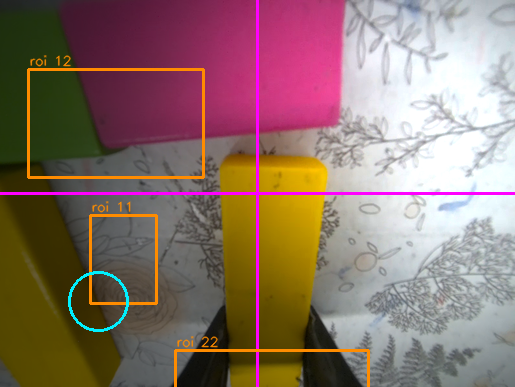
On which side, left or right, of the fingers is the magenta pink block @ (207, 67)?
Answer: left
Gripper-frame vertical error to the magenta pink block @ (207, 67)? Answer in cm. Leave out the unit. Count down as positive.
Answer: -9.0
